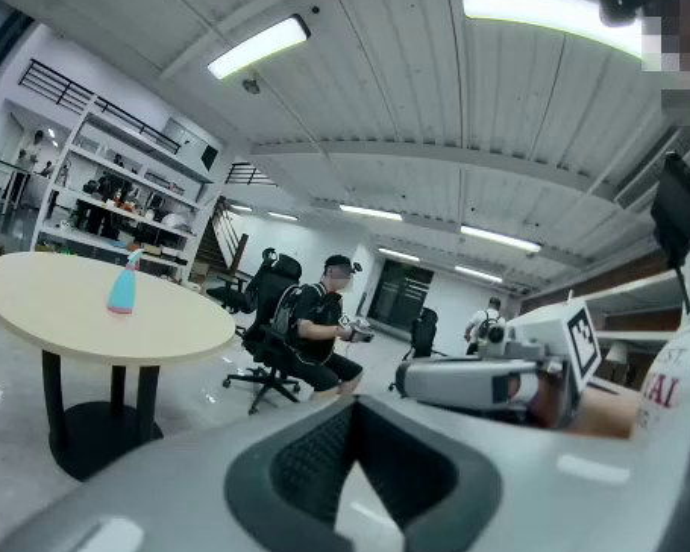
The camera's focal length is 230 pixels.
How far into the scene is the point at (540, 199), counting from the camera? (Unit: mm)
2266 millimeters
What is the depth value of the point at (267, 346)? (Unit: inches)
59.9 inches
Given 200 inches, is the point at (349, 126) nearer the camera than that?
yes
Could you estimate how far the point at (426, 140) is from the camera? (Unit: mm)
2258 millimeters
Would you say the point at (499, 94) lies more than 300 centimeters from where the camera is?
no
